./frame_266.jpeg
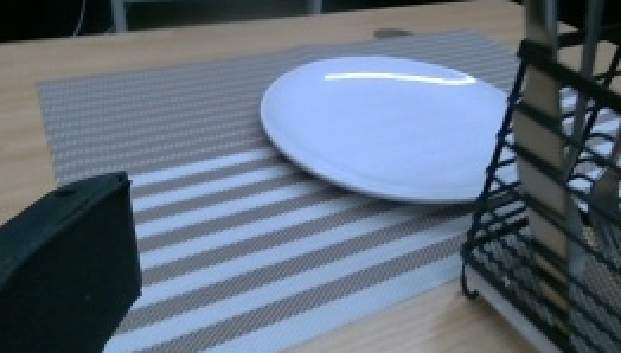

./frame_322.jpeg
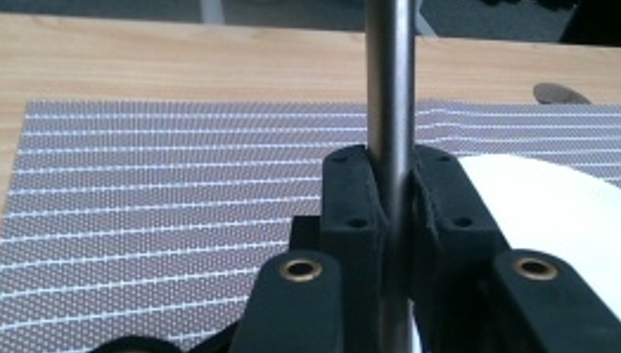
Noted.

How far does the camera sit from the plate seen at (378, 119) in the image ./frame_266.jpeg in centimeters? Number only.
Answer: 38.3
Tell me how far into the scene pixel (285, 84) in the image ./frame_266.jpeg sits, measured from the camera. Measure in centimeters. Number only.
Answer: 39.5
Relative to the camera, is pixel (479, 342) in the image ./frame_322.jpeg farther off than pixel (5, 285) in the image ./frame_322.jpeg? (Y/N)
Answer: N
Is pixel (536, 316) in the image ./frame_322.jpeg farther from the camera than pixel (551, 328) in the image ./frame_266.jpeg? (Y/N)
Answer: N
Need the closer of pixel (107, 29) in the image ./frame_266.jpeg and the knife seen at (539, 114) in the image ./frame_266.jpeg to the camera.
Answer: knife seen at (539, 114) in the image ./frame_266.jpeg
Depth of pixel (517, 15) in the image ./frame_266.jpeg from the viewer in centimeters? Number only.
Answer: 64.9
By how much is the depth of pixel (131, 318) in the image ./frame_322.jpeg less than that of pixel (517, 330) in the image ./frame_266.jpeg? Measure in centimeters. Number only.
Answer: 4.8
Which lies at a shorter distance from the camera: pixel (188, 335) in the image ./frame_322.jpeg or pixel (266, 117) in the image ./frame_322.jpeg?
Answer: pixel (188, 335) in the image ./frame_322.jpeg
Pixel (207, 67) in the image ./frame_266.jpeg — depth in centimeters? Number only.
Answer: 44.8
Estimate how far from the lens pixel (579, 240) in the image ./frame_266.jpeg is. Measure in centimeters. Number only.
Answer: 18.6
